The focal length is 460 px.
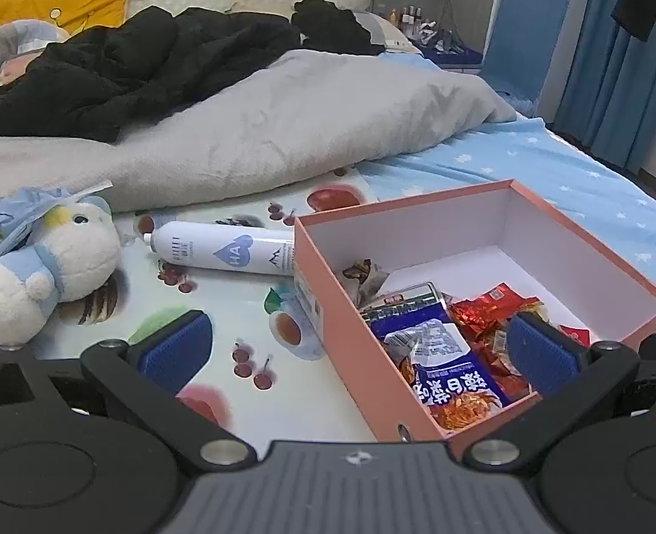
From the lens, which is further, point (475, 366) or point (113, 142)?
point (113, 142)

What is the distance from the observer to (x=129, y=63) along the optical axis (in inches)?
31.43

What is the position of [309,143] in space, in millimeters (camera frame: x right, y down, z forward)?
(-33, -206, 754)

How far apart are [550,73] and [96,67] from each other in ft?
7.69

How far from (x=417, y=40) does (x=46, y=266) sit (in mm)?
2012

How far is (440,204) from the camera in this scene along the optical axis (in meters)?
0.60

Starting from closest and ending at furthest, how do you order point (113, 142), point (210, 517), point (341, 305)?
point (210, 517) < point (341, 305) < point (113, 142)

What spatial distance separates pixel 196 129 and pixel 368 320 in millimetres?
493

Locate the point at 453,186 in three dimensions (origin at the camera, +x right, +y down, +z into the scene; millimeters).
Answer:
(233, -147, 818)

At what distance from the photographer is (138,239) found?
64.5 centimetres

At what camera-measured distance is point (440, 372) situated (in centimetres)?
42.9

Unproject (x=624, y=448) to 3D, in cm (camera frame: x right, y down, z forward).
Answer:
(4.4, 2.9, 5.5)

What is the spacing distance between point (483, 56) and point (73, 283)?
204.9 centimetres

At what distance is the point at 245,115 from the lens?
0.80m

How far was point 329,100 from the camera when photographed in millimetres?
858

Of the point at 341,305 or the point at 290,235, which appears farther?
the point at 290,235

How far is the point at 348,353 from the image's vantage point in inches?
17.60

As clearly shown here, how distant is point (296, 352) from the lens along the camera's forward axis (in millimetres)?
520

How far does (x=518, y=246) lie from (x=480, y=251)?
0.06 m

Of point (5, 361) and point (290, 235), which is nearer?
point (5, 361)

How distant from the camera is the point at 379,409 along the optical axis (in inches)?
16.05

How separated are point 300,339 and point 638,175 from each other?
2483mm

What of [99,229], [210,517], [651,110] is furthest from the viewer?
[651,110]
